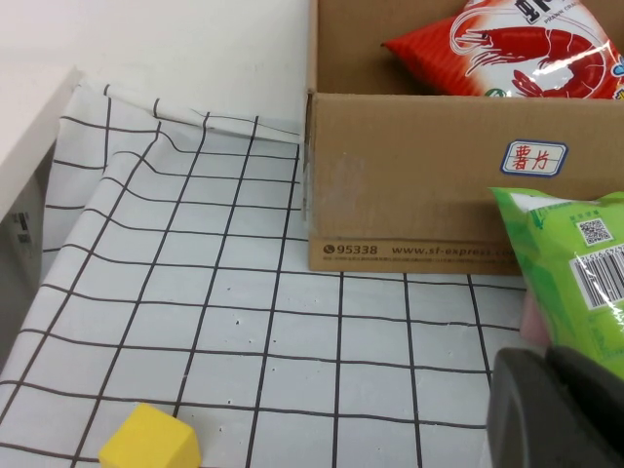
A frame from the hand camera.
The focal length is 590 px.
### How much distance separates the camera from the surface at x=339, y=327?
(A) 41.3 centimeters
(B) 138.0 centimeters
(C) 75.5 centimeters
A

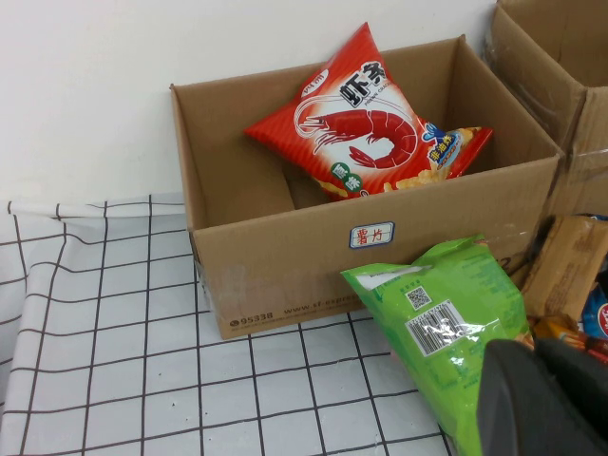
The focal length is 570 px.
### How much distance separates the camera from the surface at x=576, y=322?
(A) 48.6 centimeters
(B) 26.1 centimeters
A

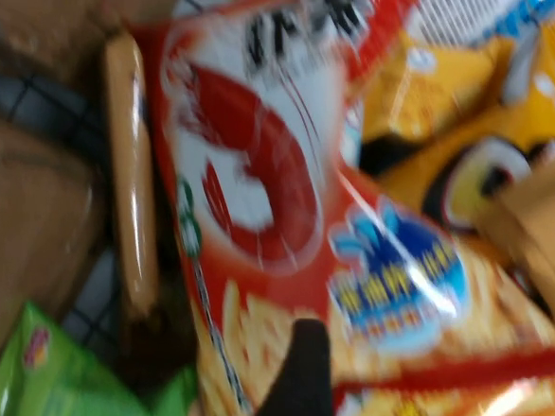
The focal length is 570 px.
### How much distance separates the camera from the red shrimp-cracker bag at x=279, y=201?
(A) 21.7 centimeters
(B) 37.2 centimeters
A

